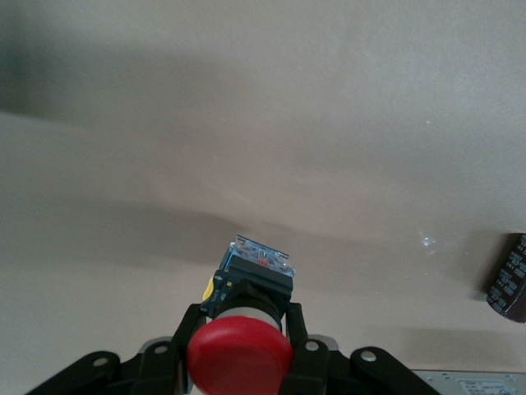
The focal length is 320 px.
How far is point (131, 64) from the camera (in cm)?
17.1
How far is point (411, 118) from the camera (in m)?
0.196
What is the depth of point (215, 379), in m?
0.113
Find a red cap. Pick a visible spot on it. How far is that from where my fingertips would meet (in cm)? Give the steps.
Where the fingertips would meet: at (245, 321), depth: about 16.4 cm
Red cap: at (238, 355), depth: about 11.1 cm
Forward = object depth - fingertip depth = 11.1 - 16.4 = -5.3 cm
Right of the fingertips: about 0.1 cm
Down from the fingertips: about -0.8 cm
Straight-line distance = sqrt(forward^2 + right^2 + down^2) = sqrt((-5.3)^2 + 0.1^2 + (-0.8)^2) = 5.4 cm
